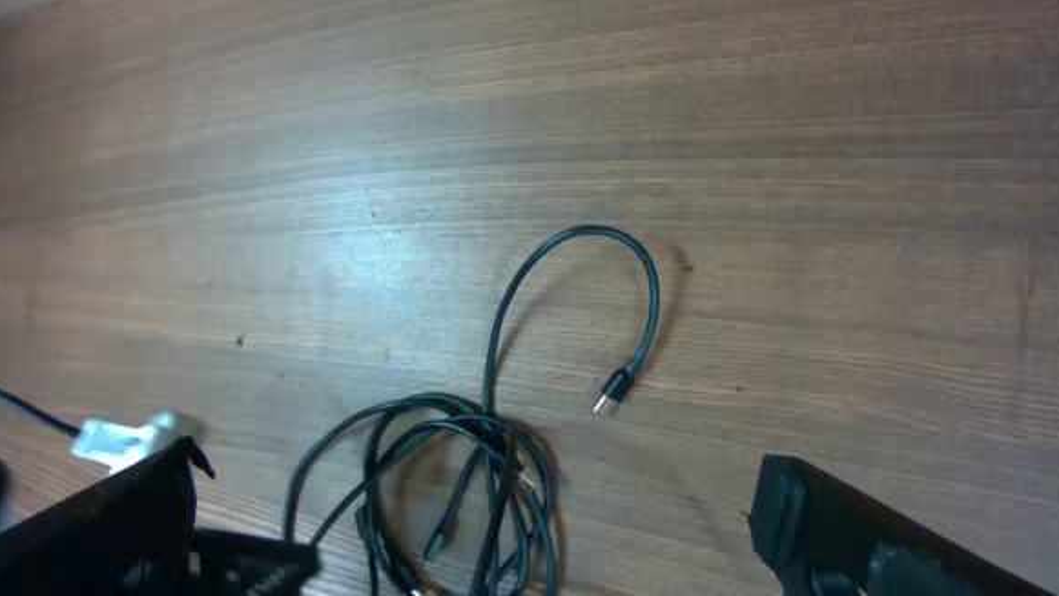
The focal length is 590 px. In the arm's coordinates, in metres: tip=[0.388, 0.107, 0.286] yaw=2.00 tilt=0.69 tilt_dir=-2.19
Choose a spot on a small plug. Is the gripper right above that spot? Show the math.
Small plug: at (620, 383)
Going straight down, the gripper lands at: (663, 392)
Error right in the image ≈ -0.025 m
Error up in the image ≈ 0.005 m
Image right, in the arm's axes = (cos(yaw), sin(yaw)) = (cos(2.00), sin(2.00)) = (-0.416, 0.909)
Image up, in the arm's axes = (-sin(yaw), cos(yaw)) = (-0.909, -0.416)
Move = error right × image right + error up × image up = -0.025 × (-0.416, 0.909) + 0.005 × (-0.909, -0.416) = (0.006, -0.025) m
Target = tip + move = (0.388, 0.107) + (0.006, -0.025) = (0.394, 0.082) m
Length of the move = √(0.006² + (-0.025)²) = 0.026 m
Lined up (within 0.02 m)? 0.026 ≥ 0.02, so no
